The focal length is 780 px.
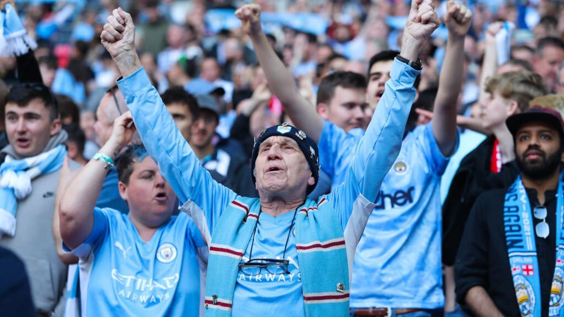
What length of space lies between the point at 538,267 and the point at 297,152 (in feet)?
5.66

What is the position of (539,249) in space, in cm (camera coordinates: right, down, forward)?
(151, 53, 456)

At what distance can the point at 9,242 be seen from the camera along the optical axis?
4973mm

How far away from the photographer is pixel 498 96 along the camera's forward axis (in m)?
5.73

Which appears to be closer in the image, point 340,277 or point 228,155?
point 340,277

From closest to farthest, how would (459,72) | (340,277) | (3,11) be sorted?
(340,277), (459,72), (3,11)

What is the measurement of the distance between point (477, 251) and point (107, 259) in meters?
2.25

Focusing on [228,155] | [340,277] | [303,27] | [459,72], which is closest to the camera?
[340,277]

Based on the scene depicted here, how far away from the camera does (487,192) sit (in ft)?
16.4

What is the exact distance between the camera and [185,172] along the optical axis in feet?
12.3

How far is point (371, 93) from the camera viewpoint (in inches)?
204

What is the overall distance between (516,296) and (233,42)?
8.38 meters

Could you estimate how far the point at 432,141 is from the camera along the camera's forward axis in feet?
15.7

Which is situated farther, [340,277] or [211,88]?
[211,88]

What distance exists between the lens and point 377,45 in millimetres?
10961

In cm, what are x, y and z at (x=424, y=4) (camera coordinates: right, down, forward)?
(67, -73, 366)

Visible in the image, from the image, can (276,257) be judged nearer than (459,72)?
Yes

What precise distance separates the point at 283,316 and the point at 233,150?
3.68 m

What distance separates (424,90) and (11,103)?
3.40 meters

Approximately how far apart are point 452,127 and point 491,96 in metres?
1.26

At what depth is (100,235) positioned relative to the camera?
4219mm

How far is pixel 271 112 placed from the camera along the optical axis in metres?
8.70

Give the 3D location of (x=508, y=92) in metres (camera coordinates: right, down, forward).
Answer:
(1.66, -0.48, 5.70)
